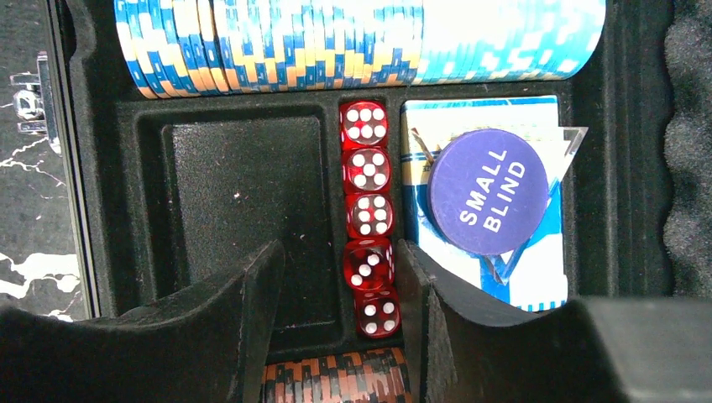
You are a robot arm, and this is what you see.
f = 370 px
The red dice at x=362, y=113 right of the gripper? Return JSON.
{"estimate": true}
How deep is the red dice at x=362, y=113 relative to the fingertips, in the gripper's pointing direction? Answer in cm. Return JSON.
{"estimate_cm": 3}
